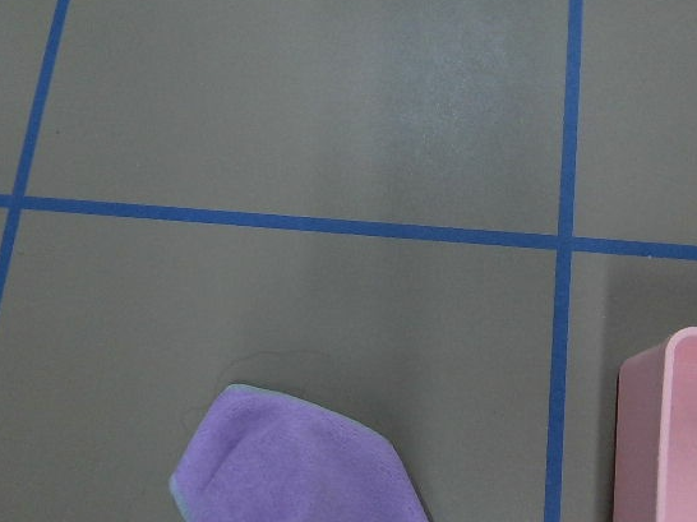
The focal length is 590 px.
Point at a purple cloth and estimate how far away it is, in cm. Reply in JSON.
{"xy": [292, 494], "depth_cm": 33.7}
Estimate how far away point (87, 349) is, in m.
0.412
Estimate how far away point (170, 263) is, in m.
0.419
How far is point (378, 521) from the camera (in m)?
0.363
